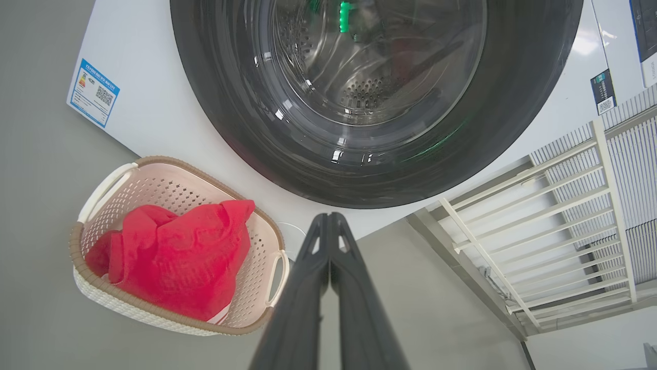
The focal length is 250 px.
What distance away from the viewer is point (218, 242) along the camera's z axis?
371 mm

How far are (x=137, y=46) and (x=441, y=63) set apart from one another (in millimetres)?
441

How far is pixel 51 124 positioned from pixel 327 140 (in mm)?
485

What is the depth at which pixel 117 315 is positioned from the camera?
13.87 inches

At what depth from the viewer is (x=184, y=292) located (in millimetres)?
353

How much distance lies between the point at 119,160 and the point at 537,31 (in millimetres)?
681

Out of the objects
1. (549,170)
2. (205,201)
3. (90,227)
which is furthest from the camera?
(549,170)

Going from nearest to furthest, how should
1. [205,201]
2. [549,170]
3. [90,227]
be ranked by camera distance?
1. [90,227]
2. [205,201]
3. [549,170]

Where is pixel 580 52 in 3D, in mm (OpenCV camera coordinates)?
(321, -160, 302)

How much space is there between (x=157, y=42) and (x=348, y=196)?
370mm

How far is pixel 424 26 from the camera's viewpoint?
1.117 ft

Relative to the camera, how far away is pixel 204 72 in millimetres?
340

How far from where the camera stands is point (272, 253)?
1.556ft

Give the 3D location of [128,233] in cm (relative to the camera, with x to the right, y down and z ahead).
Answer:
(-26.4, 7.3, 32.3)

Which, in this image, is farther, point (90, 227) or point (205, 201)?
point (205, 201)

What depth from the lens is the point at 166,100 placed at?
0.404 meters

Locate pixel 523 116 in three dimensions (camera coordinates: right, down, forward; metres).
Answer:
(0.252, -0.079, 0.317)

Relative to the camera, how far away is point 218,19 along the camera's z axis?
0.306 meters

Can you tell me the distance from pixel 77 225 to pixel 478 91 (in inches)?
20.55

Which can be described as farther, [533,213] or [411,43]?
[533,213]

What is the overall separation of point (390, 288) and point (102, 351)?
2.995ft

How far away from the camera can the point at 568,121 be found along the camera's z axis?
0.355 m

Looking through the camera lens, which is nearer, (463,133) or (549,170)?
(463,133)
